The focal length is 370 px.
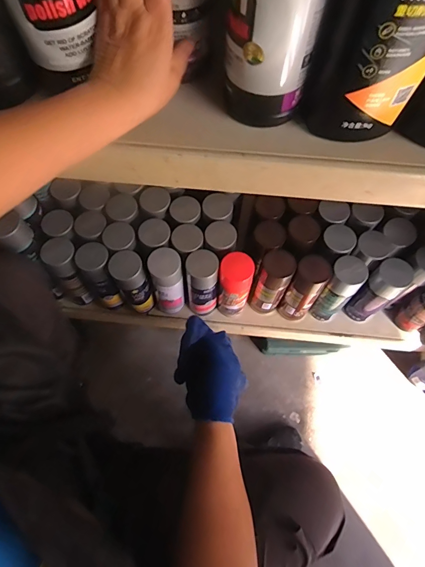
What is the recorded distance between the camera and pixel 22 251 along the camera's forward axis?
2.154 ft

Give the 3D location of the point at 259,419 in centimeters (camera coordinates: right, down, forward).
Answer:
(11.3, 32.8, 89.7)

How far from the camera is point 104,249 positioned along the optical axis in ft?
2.289

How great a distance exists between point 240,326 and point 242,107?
55.3cm

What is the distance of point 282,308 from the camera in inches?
32.86

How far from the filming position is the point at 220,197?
2.468ft

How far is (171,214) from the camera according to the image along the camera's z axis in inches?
28.72

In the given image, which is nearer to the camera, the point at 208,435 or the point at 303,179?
the point at 303,179

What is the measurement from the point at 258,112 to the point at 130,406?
77.9 centimetres

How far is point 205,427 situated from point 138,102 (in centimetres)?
36.1

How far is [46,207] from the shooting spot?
744 mm

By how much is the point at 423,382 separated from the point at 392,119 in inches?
29.32

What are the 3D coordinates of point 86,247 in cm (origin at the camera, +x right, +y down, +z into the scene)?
(-24.1, -6.9, 69.8)

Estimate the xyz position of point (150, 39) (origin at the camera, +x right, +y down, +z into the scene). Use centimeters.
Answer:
(-5.0, -19.7, 29.5)

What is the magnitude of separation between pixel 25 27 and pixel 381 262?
641 millimetres

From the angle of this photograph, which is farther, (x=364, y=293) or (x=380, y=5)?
(x=364, y=293)

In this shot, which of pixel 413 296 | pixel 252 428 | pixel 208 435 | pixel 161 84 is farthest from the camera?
pixel 252 428

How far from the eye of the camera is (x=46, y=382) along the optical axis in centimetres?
54.8

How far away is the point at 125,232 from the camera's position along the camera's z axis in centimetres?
70.8

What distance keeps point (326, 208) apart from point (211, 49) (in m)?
0.435

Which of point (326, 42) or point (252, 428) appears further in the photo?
point (252, 428)

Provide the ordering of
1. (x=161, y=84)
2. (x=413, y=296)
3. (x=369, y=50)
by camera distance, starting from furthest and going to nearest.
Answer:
(x=413, y=296), (x=161, y=84), (x=369, y=50)

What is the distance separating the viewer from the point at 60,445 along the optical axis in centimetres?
47.1
